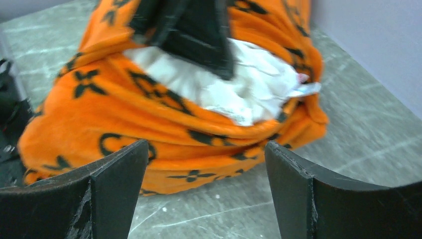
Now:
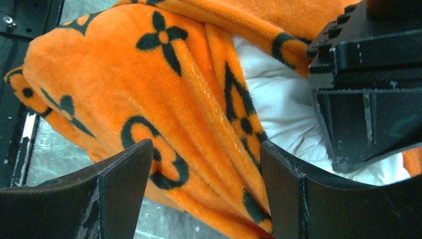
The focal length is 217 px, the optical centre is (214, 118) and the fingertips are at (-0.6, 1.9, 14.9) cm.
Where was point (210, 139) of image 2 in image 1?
[147, 116]
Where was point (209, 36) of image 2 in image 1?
[110, 62]
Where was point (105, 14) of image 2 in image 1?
[50, 94]
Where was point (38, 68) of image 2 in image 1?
[32, 153]
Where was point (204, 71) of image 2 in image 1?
[119, 82]
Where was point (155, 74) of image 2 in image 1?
[93, 104]
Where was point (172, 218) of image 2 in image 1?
[193, 200]
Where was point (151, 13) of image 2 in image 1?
[73, 74]
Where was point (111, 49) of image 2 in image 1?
[62, 110]
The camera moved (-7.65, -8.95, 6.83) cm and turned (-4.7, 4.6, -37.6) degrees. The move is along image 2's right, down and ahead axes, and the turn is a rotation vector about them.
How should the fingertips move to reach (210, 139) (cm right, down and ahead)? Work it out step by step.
Same point in image 1: (147, 116)
Lens distortion: small
Without the rotation = (147, 116) rotated by (4.7, -4.6, 37.6) degrees = (149, 51)
Shift in y = 51 − 139 = -88 px
Pixels from centre = 51 − 118 = -67 px
Depth = (focal length × move down − pixels from centre × move ahead) / shift = (217 × (-8.95) − (-67) × 6.83) / (-88) = (-1942.15 − (-457.61)) / (-88) = -1484.54 / (-88) = 16.9 cm
Right of the camera = (x − centre x) × depth / focal length = (210 − 214) × 16.9 / 217 = -0.3 cm
Down from the camera = (y − centre y) × depth / focal length = (139 − 118) × 16.9 / 217 = 1.6 cm
From the fingertips = (right, down, depth) − fingertips = (-0.3, 1.6, 16.9) − (-0.6, 1.9, 14.9) = (0.3, -0.3, 2.0) cm
Between the fingers? maybe
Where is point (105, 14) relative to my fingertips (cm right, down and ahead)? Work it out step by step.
Same point in image 1: (50, 94)
Lens distortion: small
Without the rotation = (50, 94) rotated by (4.7, -4.6, 37.6) degrees = (77, -36)
Shift in y = -36 − 14 = -50 px
Pixels from centre = -36 − 118 = -154 px
Depth = (focal length × move down − pixels from centre × move ahead) / shift = (217 × (-8.95) − (-154) × 6.83) / (-50) = (-1942.15 − (-1051.82)) / (-50) = -890.33 / (-50) = 17.8 cm
Right of the camera ≈ -9.1 cm
Down from the camera ≈ -8.7 cm
From the fingertips = (right, down, depth) − fingertips = (-9.1, -8.7, 17.8) − (-0.6, 1.9, 14.9) = (-8.5, -10.6, 2.9) cm
Between the fingers? no
